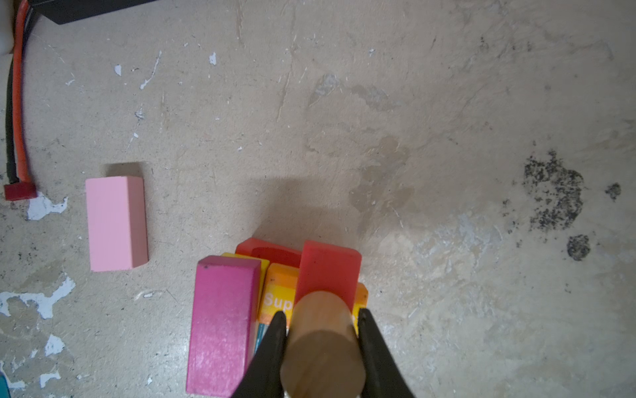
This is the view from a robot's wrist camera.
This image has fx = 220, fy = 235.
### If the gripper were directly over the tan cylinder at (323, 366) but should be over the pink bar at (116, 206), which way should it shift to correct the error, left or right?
Left.

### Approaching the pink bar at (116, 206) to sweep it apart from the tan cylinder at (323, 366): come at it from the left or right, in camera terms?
Right.

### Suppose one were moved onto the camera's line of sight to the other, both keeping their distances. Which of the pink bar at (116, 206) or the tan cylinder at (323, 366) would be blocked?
The pink bar.

